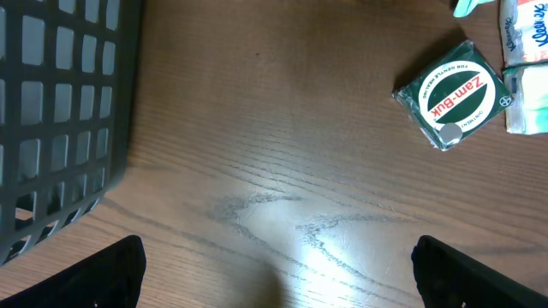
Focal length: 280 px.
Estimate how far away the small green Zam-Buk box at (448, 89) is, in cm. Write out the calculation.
True size ≈ 6.1 cm
Opposite edges: (431, 66), (477, 128)
Size in pixels = √((477 - 431)² + (128 - 66)²) = 77 px
Depth = focal length × true size / size in pixels = 280 × 6.1 / 77 = 22.2 cm
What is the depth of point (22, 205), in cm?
17.3
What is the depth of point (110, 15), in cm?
21.7
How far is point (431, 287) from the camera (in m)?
0.08
